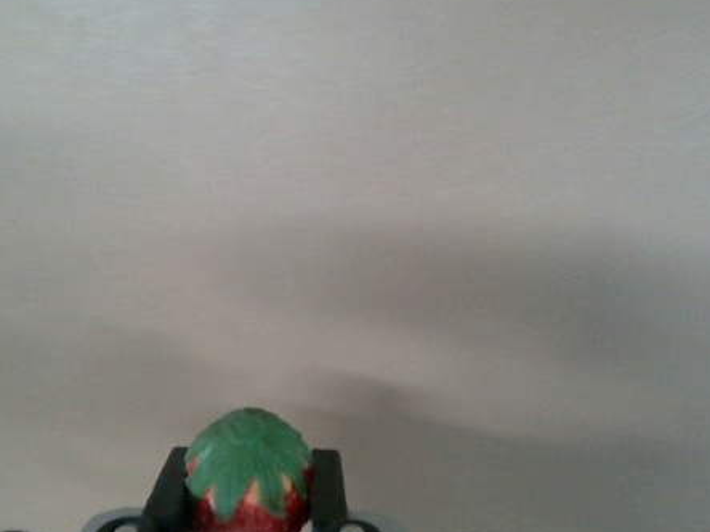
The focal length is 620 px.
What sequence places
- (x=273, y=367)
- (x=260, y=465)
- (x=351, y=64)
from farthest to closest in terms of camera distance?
(x=273, y=367) → (x=351, y=64) → (x=260, y=465)

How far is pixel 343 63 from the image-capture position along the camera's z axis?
0.645ft

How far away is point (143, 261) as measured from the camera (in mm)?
212

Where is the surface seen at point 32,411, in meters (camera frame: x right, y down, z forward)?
(-0.123, 0.055, 0.226)

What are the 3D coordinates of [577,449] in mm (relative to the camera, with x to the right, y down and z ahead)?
(76, 63, 220)

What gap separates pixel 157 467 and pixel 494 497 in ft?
0.405

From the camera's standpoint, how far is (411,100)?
19.8 centimetres

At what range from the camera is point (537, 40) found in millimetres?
193

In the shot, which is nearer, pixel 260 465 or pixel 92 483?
pixel 260 465

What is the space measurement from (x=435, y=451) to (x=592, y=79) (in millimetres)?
133

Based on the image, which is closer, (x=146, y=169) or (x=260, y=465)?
(x=260, y=465)

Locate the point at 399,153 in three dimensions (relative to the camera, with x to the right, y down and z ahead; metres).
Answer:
(0.014, -0.036, 0.202)

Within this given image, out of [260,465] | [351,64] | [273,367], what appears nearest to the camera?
[260,465]

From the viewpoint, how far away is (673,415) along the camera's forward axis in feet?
0.707

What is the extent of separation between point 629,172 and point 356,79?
0.090 m

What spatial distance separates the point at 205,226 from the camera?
0.686 feet

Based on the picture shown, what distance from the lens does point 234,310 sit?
8.45 inches

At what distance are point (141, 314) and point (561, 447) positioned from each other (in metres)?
0.154

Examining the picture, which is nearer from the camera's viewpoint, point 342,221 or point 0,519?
point 342,221

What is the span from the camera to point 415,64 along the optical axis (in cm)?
19.6

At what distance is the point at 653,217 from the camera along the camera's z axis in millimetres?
203

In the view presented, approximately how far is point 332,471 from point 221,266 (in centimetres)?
9.2
